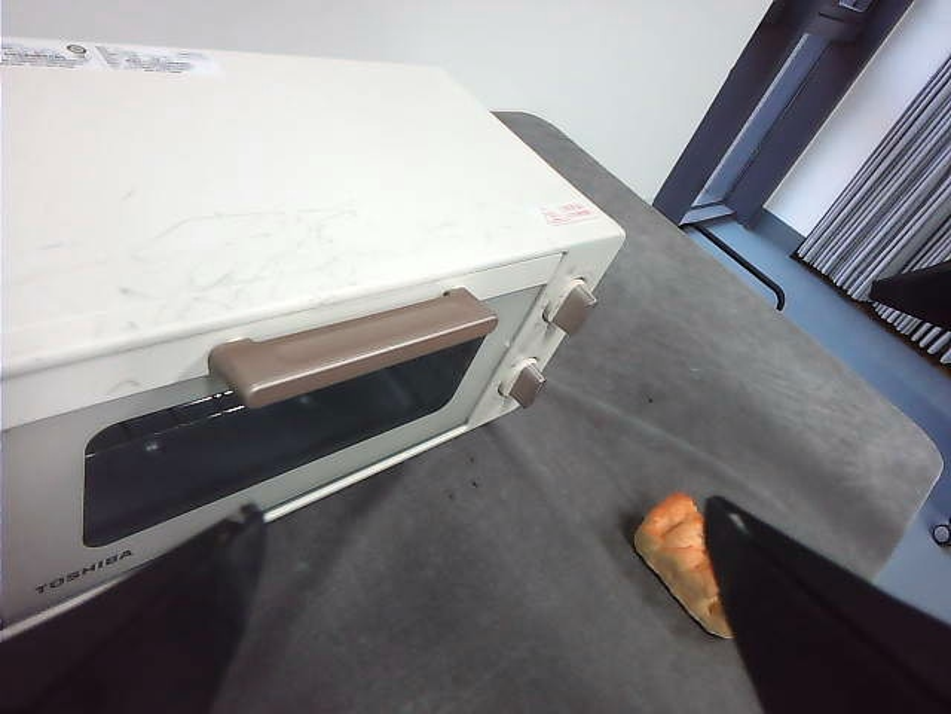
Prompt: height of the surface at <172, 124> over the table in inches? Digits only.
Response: 8.0

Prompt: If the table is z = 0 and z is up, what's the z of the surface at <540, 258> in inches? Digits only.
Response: 7.8

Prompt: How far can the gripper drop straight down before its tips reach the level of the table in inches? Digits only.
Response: 11.2

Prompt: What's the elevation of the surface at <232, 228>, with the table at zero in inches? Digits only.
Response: 8.1

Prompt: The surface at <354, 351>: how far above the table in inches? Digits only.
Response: 7.5

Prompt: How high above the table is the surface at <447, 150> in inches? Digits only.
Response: 8.1

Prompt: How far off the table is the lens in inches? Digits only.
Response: 14.9

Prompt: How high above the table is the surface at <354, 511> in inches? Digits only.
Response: 0.0

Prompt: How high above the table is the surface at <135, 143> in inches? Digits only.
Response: 8.1

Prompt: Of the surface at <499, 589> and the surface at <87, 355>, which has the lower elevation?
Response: surface at <499, 589>

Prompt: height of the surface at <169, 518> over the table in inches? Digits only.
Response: 2.7

